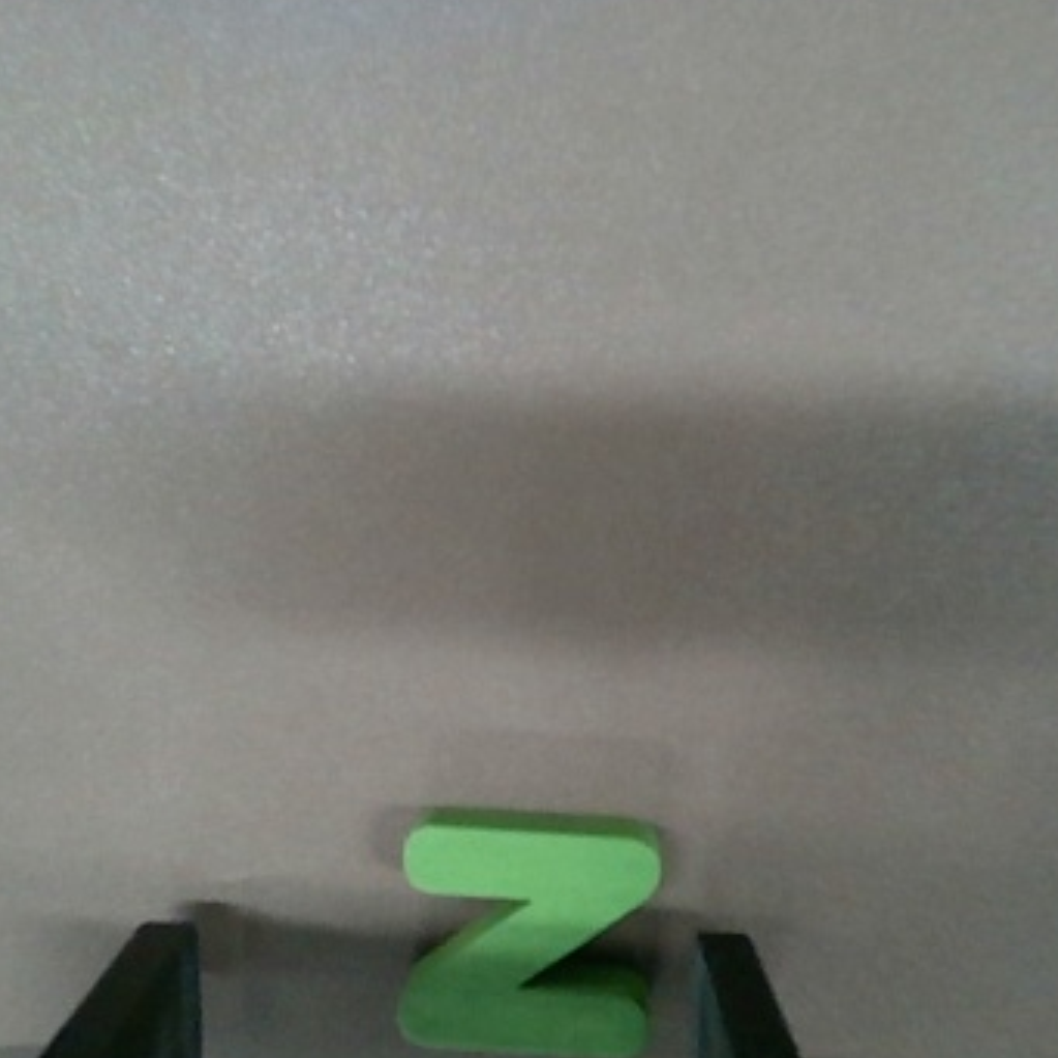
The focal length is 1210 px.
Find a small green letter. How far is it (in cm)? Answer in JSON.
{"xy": [566, 876], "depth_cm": 14.8}
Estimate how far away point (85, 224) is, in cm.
14.6
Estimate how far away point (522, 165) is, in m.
0.143
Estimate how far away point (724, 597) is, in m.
0.149
